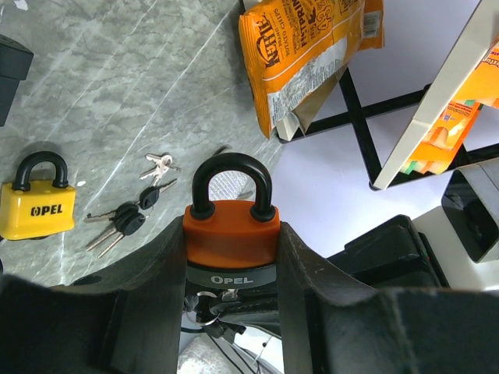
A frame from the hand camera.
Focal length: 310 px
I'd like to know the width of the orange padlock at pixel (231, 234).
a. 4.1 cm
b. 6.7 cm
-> a
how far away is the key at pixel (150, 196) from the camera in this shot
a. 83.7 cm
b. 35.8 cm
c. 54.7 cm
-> b
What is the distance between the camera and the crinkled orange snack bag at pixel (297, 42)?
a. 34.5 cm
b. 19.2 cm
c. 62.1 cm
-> a
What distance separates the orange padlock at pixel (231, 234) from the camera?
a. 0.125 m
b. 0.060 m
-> a
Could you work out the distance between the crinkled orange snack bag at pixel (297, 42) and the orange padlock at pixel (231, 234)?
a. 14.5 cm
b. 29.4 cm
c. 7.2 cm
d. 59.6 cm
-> b
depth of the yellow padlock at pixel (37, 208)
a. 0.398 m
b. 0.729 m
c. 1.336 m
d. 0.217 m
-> d
